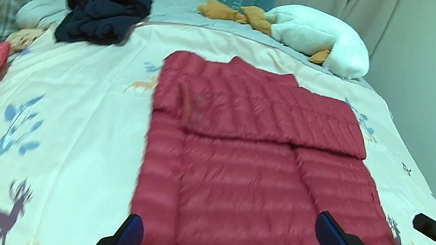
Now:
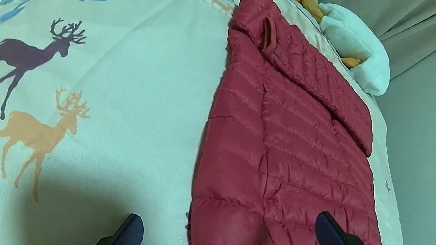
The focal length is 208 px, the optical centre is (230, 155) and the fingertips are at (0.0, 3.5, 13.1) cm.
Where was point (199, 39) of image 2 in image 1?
[115, 150]
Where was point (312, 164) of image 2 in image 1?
[242, 236]
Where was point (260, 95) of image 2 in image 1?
[175, 184]
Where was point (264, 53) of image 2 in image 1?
[182, 126]
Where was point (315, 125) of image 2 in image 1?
[253, 182]
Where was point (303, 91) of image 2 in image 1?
[240, 143]
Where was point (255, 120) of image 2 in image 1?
[168, 217]
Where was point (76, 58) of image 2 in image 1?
[29, 215]
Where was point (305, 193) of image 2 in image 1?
out of view
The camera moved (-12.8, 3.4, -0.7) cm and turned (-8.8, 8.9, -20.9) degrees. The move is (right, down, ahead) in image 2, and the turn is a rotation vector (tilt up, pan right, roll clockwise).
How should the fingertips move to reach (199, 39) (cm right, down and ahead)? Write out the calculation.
In image 1: (115, 150)
Lens distortion: too large to triangulate
Depth by eye ~ 21.9 cm
Right of the camera ~ -3.6 cm
Down from the camera ~ -13.8 cm
Offset = (right, down, depth) - fingertips = (-3.6, -13.8, 21.9) - (0.0, 3.5, 13.1) = (-3.6, -17.3, 8.8) cm
Between the fingers? no
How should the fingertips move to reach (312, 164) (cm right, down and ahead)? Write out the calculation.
In image 1: (242, 236)
Lens distortion: small
Without the rotation = (242, 236) rotated by (8.8, -8.9, 20.9) degrees = (187, 196)
Parallax in x = 187 - 312 = -125 px
Pixels from centre = 187 - 230 = -43 px
Depth = (focal length * move right - pixels from centre * move ahead) / parallax = (208 * (-12.8) - (-43) * (-0.7)) / (-125) = (-2662.4 - 30.1) / (-125) = -2692.5 / (-125) = 21.5 cm
Right of the camera ~ 9.0 cm
Down from the camera ~ 1.0 cm
Offset = (right, down, depth) - fingertips = (9.0, 1.0, 21.5) - (0.0, 3.5, 13.1) = (9.0, -2.5, 8.4) cm
Between the fingers? no
